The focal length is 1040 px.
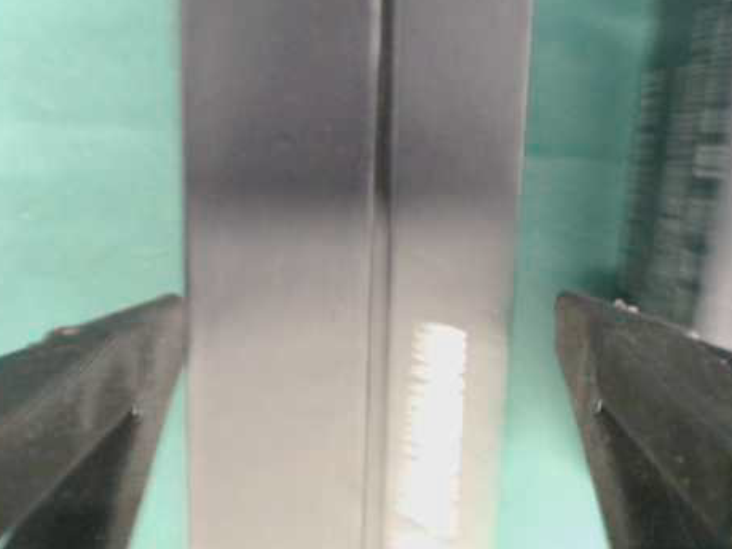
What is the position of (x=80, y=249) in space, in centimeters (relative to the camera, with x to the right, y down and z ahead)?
(-7.4, -0.6, 27.0)

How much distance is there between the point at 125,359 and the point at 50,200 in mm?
150

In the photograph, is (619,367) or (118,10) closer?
(619,367)

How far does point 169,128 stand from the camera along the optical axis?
0.844 ft

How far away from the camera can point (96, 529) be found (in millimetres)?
124

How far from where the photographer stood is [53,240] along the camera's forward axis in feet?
0.89

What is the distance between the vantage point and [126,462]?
5.19 inches

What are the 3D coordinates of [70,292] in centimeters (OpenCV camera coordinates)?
(-7.8, 0.5, 27.5)

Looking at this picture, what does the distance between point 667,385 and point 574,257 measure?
152 mm

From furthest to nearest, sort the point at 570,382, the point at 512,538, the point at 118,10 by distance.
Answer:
the point at 512,538, the point at 118,10, the point at 570,382

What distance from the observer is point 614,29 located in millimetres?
242

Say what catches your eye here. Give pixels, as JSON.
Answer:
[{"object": "dark carton", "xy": [276, 209]}]

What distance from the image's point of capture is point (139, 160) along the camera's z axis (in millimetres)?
261

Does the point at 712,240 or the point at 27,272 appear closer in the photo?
the point at 712,240

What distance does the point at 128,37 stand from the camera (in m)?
0.25

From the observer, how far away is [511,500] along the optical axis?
0.28 metres

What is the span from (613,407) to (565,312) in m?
0.02

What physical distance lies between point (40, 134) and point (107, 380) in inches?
6.09
